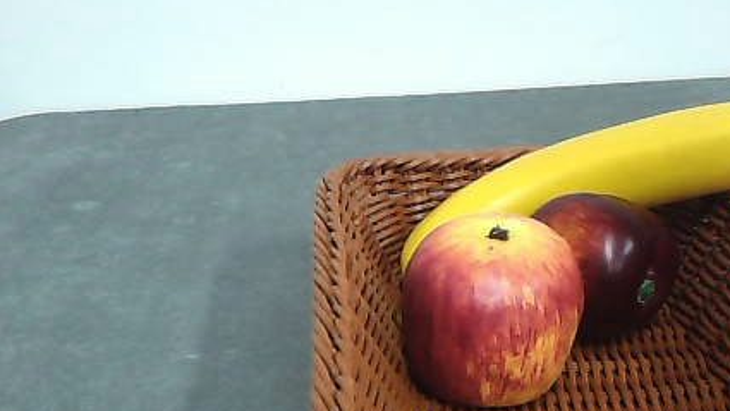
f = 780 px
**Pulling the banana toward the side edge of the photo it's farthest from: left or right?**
Left

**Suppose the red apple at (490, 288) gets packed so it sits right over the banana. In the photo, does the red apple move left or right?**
Right

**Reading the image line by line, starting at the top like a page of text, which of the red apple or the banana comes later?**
The red apple

